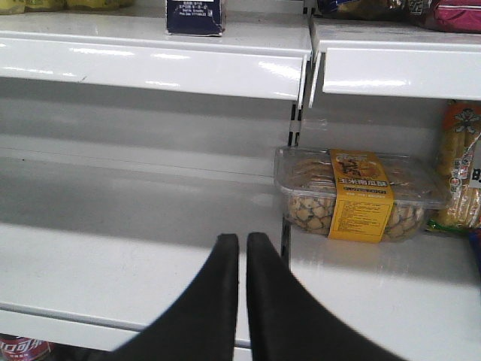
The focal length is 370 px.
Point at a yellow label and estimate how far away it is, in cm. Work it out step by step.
Location: (358, 194)
Edges: (337, 195), (393, 196)
Apparent span = √((393 - 337)² + (196 - 195)²) = 56 px
Real span ≈ 7.3 cm
Depth = focal length × real span / apparent span = 370 × 7.3 / 56 = 48.2 cm
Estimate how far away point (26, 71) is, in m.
0.286
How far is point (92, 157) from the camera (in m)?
0.735
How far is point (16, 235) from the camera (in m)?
0.551
